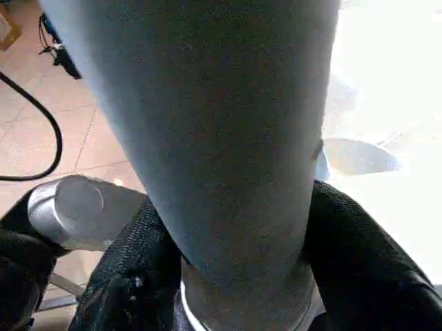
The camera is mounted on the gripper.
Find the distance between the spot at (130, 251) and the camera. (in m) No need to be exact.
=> 0.07 m
